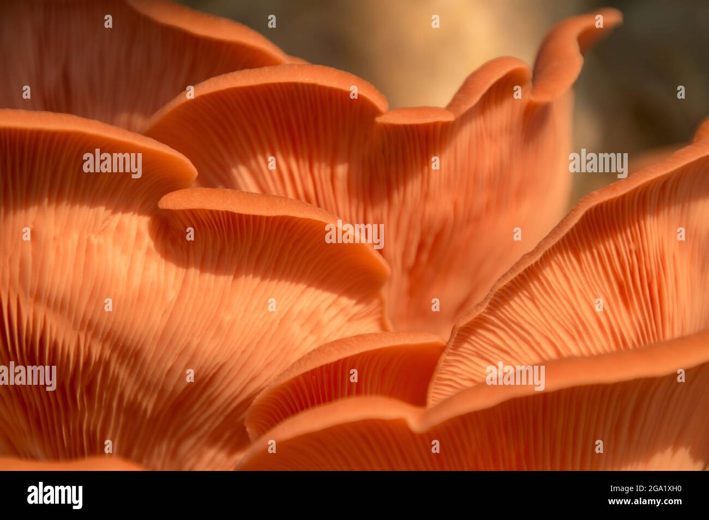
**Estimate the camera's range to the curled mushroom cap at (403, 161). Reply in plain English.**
Approximately 0.137 m.

